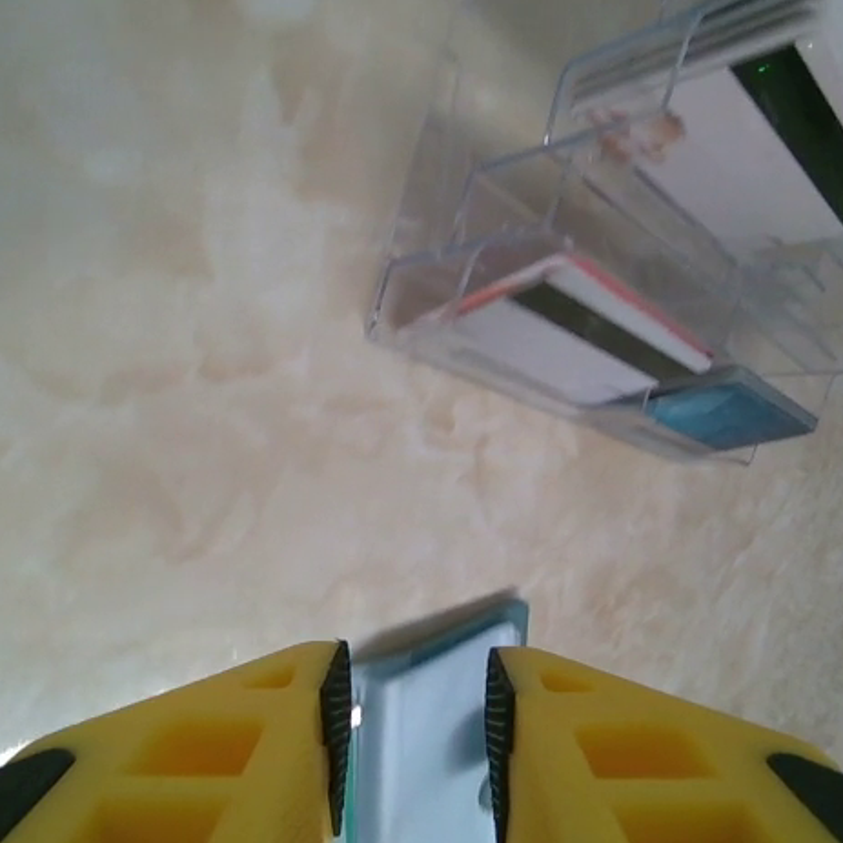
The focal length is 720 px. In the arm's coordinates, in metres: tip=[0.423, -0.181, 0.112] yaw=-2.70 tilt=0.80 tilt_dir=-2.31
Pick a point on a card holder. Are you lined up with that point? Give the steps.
Card holder: pixel (434, 639)
Where the gripper would land, going straight down: (129, 512)
Offset right in the image ≈ 0.094 m
Offset up in the image ≈ -0.062 m
Image right, in the arm's axes = (cos(yaw), sin(yaw)) = (cos(-2.70), sin(-2.70)) = (-0.904, -0.427)
Image up, in the arm's axes = (-sin(yaw), cos(yaw)) = (0.427, -0.904)
Move = offset right × image right + offset up × image up = 0.094 × (-0.904, -0.427) + (-0.062) × (0.427, -0.904) = (-0.111, 0.016) m
New position = tip + move = (0.423, -0.181) + (-0.111, 0.016) = (0.312, -0.165) m
Length of the move = √((-0.111)² + 0.016²) = 0.112 m
Lined up (within 0.02 m)? 0.112 ≥ 0.02, so no
